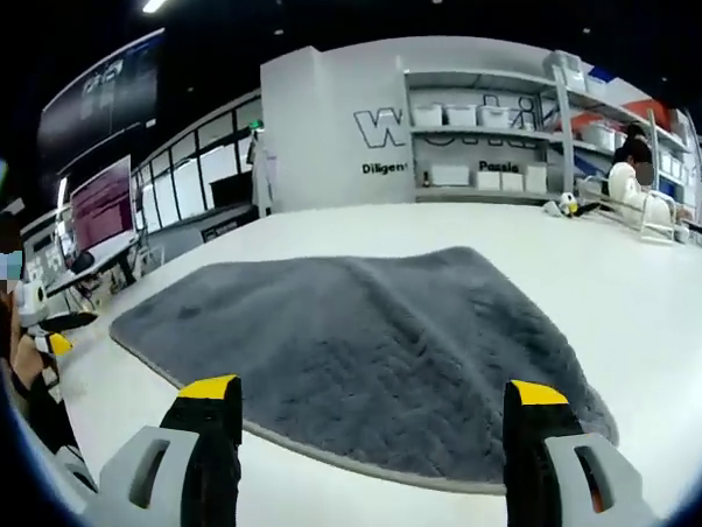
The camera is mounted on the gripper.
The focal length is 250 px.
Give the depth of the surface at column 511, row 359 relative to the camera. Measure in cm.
16.8
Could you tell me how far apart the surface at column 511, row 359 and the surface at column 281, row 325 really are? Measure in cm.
24.5
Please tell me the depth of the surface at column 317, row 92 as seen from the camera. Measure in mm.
2276
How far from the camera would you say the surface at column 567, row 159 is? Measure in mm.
1386
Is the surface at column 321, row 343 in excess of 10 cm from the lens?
Yep.
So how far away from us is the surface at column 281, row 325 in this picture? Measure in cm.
27.7
